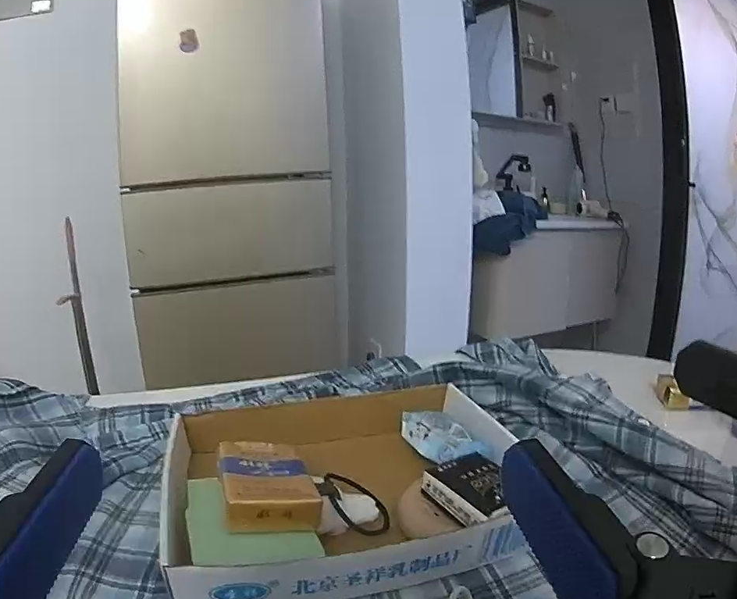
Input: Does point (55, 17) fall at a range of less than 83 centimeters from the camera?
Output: No.
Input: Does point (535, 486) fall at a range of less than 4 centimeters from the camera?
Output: No.
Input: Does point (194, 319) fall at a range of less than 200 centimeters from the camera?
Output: Yes.
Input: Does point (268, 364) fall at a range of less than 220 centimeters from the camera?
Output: Yes.
